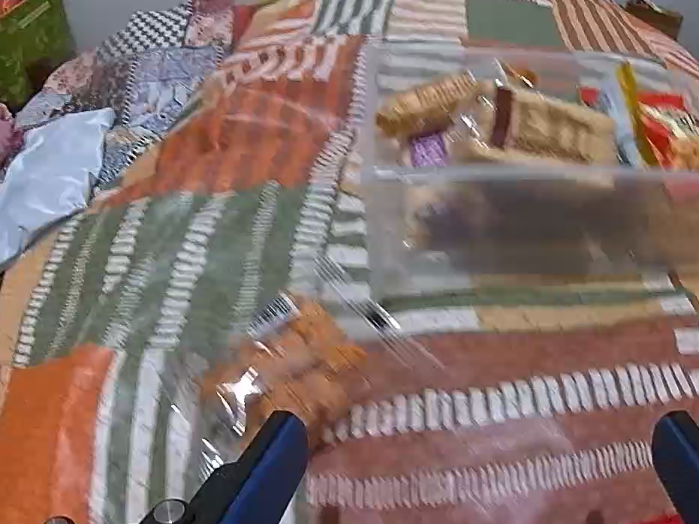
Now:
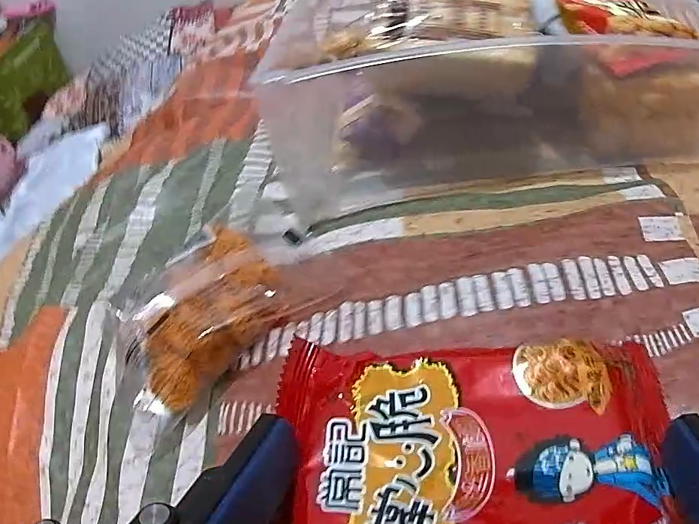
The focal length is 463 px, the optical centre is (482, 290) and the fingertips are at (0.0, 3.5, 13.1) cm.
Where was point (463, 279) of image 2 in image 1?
[537, 379]
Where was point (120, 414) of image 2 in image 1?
[196, 478]
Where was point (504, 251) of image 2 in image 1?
[568, 354]
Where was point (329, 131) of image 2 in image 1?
[406, 209]
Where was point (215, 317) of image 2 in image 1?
[308, 396]
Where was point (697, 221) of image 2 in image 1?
out of view
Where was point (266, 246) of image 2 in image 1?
[343, 319]
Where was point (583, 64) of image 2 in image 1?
[651, 191]
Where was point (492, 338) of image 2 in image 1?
[563, 436]
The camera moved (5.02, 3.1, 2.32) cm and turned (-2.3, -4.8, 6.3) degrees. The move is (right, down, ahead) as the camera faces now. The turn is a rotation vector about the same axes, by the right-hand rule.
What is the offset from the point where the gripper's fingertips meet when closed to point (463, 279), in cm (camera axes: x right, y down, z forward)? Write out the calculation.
Same point in image 1: (537, 379)
Lens distortion: small
Corrected for the turn = (537, 379) rotated by (2.3, 4.8, -6.3) degrees = (585, 352)
Parallax in x = 585 - 463 = 122 px
Pixels from centre = 585 - 482 = 103 px
Depth = (focal length * move right - pixels from centre * move ahead) / parallax = (463 * 5.02 - 103 * 2.32) / 122 = (2324.26 - 238.96) / 122 = 2085.3 / 122 = 17.1 cm
Right of the camera = (x - centre x) * depth / focal length = (463 - 482) * 17.1 / 463 = -0.7 cm
Down from the camera = (y - centre y) * depth / focal length = (279 - 290) * 17.1 / 463 = -0.4 cm
Offset = (right, down, depth) - fingertips = (-0.7, -0.4, 17.1) - (0.0, 3.5, 13.1) = (-0.7, -3.9, 4.0) cm
Between the fingers? no
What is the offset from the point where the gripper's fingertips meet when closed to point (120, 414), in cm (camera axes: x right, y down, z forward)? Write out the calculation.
Same point in image 1: (196, 478)
Lens distortion: too large to triangulate
Estimated depth ~ 13.8 cm
Right of the camera ~ -14.5 cm
Down from the camera ~ 5.0 cm
Offset = (right, down, depth) - fingertips = (-14.5, 5.0, 13.8) - (0.0, 3.5, 13.1) = (-14.5, 1.5, 0.7) cm
Between the fingers? no
